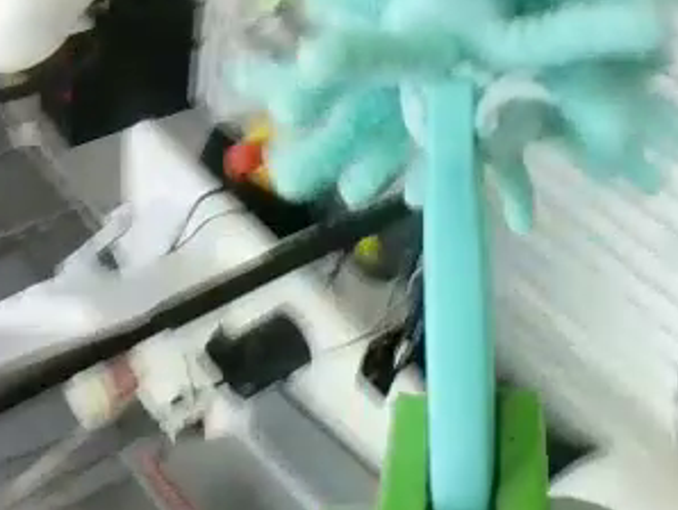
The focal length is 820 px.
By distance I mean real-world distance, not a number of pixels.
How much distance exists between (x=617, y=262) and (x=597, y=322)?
0.237ft

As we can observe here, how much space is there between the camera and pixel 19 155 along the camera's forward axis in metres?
4.43

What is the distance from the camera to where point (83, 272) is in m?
1.15

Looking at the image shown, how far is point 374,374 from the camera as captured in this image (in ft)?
2.92

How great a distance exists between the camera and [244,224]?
3.310ft

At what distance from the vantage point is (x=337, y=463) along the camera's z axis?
101.7 cm

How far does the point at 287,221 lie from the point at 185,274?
0.15 metres

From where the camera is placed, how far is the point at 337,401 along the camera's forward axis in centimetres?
97.8

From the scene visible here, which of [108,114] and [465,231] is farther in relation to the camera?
[108,114]

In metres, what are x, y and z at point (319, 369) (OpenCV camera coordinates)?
(-0.025, 0.138, 0.984)

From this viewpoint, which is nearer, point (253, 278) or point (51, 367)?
point (51, 367)

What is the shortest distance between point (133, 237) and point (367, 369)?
1.593ft

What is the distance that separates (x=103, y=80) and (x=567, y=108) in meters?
2.35

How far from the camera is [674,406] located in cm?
72.8

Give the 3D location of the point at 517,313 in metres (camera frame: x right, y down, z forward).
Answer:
(0.186, 0.061, 0.843)

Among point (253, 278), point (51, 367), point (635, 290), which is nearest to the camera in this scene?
point (51, 367)

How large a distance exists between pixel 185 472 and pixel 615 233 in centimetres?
68.5

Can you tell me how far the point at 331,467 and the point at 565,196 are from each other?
49.0cm

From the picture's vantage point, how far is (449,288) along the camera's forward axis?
0.389ft

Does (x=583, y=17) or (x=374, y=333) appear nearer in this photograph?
(x=583, y=17)

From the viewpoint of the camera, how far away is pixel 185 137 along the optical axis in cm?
112.7

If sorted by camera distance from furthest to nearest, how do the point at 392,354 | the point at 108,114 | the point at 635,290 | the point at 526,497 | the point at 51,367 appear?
the point at 108,114, the point at 392,354, the point at 635,290, the point at 51,367, the point at 526,497

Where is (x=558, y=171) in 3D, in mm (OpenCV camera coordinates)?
(202, -77, 739)
